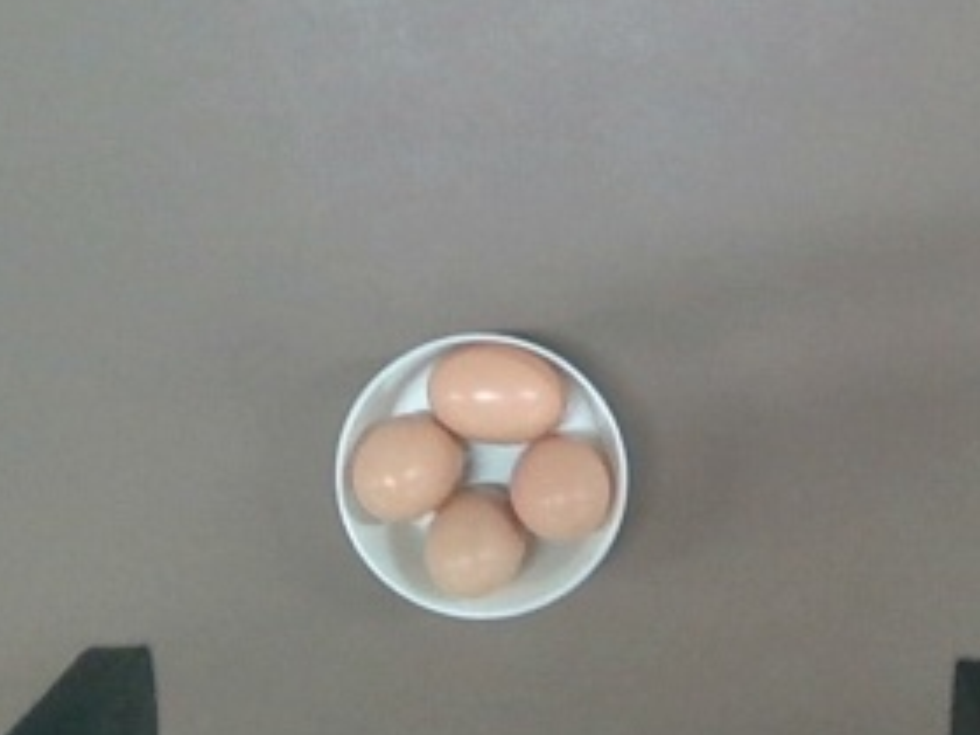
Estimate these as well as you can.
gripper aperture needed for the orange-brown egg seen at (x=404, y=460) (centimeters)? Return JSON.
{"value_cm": 5}
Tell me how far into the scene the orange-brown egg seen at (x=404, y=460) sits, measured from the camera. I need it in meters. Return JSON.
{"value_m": 0.55}
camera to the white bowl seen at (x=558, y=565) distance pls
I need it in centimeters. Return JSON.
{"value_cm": 56}
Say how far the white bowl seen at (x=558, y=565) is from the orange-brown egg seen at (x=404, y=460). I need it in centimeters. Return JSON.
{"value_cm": 8}
